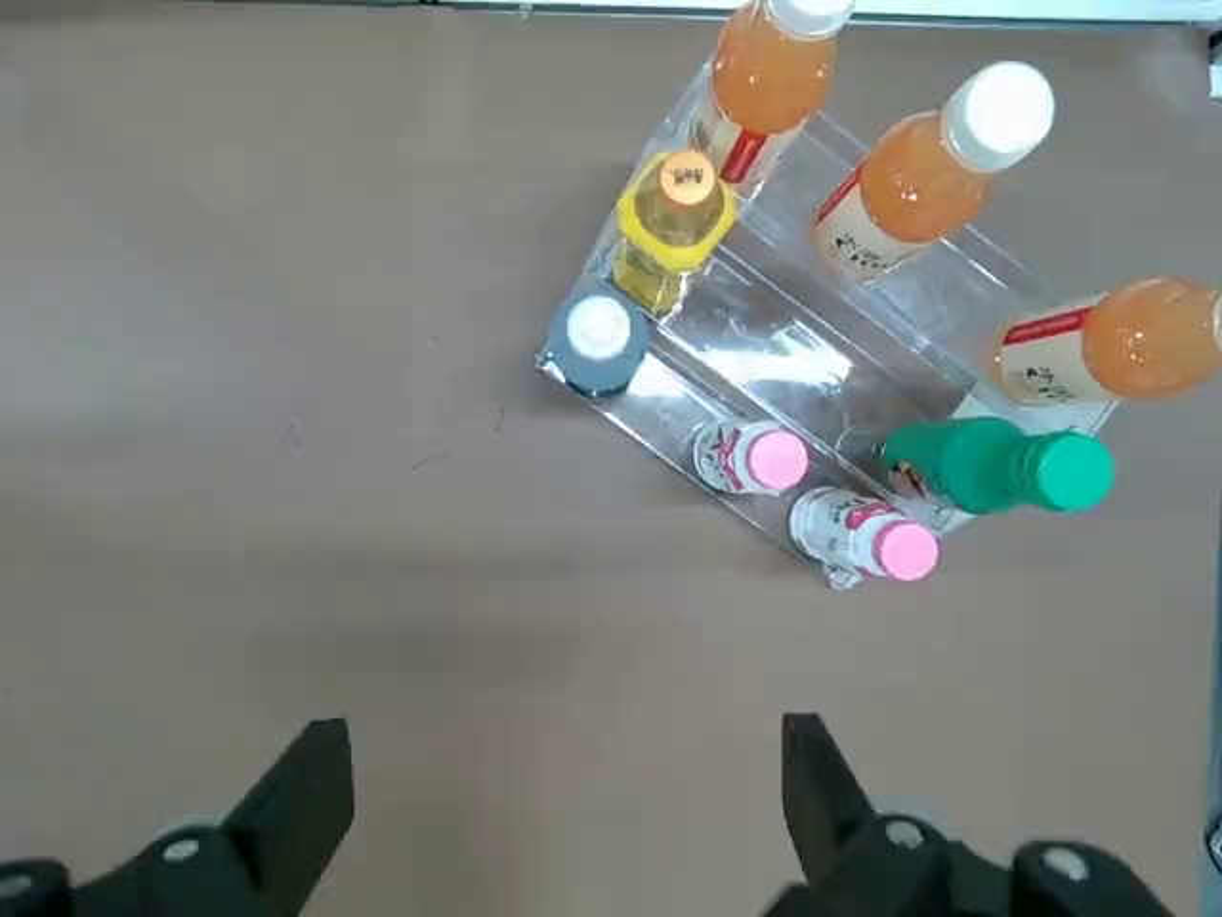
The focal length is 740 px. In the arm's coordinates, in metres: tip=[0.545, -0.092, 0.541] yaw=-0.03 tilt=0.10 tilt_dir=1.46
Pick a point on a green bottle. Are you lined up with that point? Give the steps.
Green bottle: at (982, 467)
Going straight down, the gripper lands at: (601, 512)
Offset right in the picture ≈ 0.240 m
Offset up in the picture ≈ 0.045 m
Picture right, in the arm's axes = (cos(yaw), sin(yaw)) = (cos(-0.03), sin(-0.03)) = (1.000, -0.030)
Picture up, in the arm's axes = (-sin(yaw), cos(yaw)) = (0.030, 1.000)
Move = offset right × picture right + offset up × picture up = 0.240 × (1.000, -0.030) + 0.045 × (0.030, 1.000) = (0.241, 0.038) m
New position = tip + move = (0.545, -0.092) + (0.241, 0.038) = (0.786, -0.054) m
Length of the move = √(0.241² + 0.038²) = 0.244 m
Lined up (within 0.02 m)? 0.244 ≥ 0.02, so no
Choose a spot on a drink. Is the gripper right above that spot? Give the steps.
Drink: at (919, 186)
Going straight down, the gripper lands at: (601, 512)
Offset right in the picture ≈ 0.159 m
Offset up in the picture ≈ 0.184 m
Picture right, in the arm's axes = (cos(yaw), sin(yaw)) = (cos(-0.03), sin(-0.03)) = (1.000, -0.030)
Picture up, in the arm's axes = (-sin(yaw), cos(yaw)) = (0.030, 1.000)
Move = offset right × picture right + offset up × picture up = 0.159 × (1.000, -0.030) + 0.184 × (0.030, 1.000) = (0.165, 0.179) m
New position = tip + move = (0.545, -0.092) + (0.165, 0.179) = (0.710, 0.087) m
Length of the move = √(0.165² + 0.179²) = 0.243 m
Lined up (within 0.02 m)? 0.243 ≥ 0.02, so no
